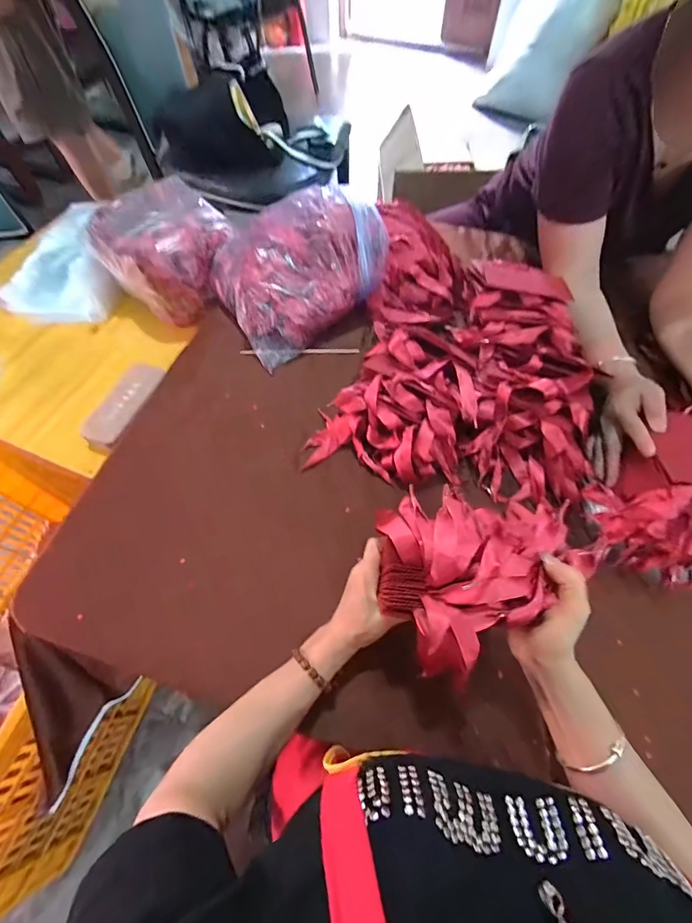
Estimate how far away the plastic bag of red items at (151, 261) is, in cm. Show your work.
Edge pixels: (96, 210), (207, 303)
Real span ≈ 27.0 cm
Span in pixels = √((207 - 96)² + (303 - 210)²) = 145 px
Focal length ≈ 390 px
Depth = focal length × real span / span in pixels = 390 × 27.0 / 145 = 72.6 cm
